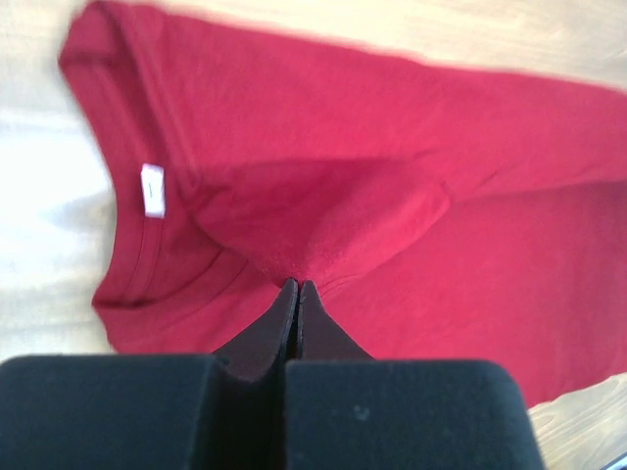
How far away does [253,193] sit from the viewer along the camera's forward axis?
0.222 metres

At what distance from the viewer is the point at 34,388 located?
0.032 metres

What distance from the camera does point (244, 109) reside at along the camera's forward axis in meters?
0.217

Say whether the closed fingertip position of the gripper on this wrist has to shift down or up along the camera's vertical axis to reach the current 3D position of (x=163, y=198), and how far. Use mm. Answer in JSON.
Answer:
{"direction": "up", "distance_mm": 41}

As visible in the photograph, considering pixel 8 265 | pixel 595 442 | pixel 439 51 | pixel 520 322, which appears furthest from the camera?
pixel 595 442

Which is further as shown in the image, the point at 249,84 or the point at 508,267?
the point at 508,267

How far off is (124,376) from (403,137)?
0.847 ft

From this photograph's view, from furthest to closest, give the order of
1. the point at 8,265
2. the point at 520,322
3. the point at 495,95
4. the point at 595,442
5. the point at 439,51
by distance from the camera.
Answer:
the point at 595,442 → the point at 520,322 → the point at 439,51 → the point at 495,95 → the point at 8,265

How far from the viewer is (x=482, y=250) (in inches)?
12.79

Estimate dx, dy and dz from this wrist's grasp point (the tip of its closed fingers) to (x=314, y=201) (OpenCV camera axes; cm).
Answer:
(0.6, -4.2, 8.4)

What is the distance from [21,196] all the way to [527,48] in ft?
1.460

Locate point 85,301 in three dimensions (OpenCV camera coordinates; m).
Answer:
(-0.136, 0.036, 0.224)

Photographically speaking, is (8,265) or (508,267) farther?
(508,267)

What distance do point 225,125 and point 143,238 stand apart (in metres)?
0.076

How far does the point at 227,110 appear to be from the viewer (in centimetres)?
21.3

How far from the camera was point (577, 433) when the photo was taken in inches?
19.42

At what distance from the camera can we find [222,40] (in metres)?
0.212

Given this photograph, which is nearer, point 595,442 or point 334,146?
point 334,146

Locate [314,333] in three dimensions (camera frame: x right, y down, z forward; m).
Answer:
(0.000, 0.022, 0.091)

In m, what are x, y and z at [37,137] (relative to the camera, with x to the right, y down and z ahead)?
(-0.152, -0.056, 0.207)

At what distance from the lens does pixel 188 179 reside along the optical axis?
0.686ft

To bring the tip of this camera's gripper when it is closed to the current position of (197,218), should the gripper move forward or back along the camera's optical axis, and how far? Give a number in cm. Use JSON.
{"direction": "forward", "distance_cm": 6.5}

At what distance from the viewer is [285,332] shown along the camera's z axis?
3.67 inches

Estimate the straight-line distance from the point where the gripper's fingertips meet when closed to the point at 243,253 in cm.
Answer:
7.9

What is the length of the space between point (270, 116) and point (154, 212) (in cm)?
8.6

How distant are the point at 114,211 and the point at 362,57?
18.7 centimetres

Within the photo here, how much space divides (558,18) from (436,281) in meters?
0.326
